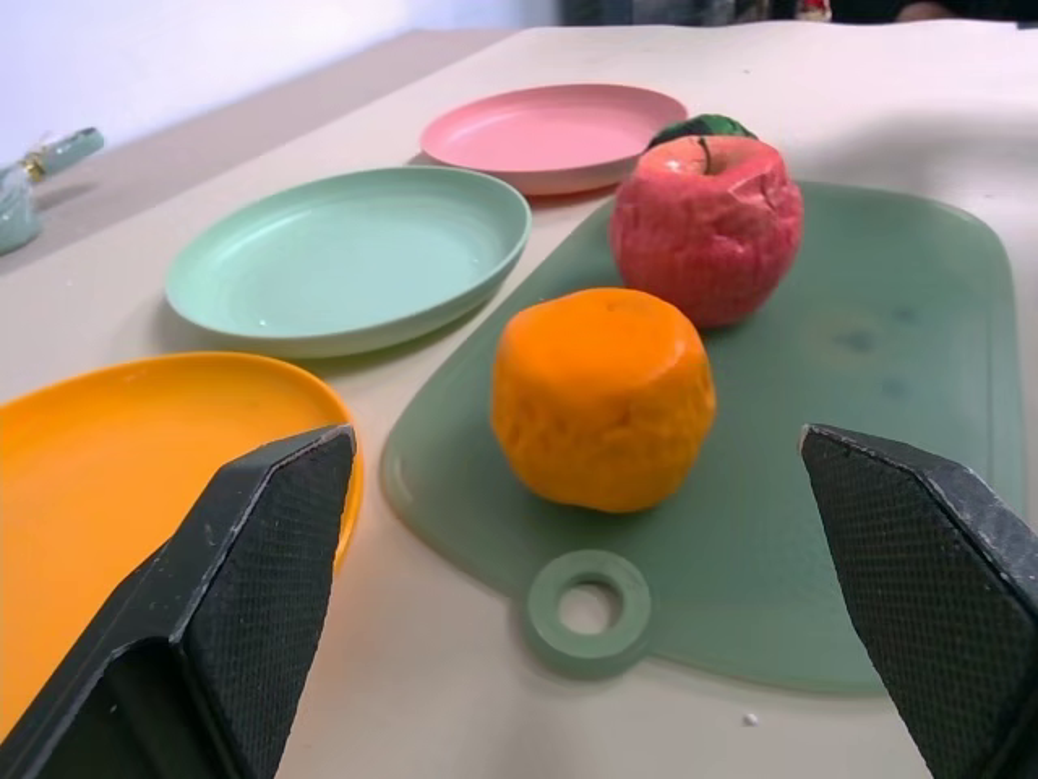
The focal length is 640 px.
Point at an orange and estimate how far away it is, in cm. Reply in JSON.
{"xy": [600, 396], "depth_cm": 17.3}
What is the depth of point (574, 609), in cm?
18.2
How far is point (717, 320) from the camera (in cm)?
26.1
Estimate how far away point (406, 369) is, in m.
0.28
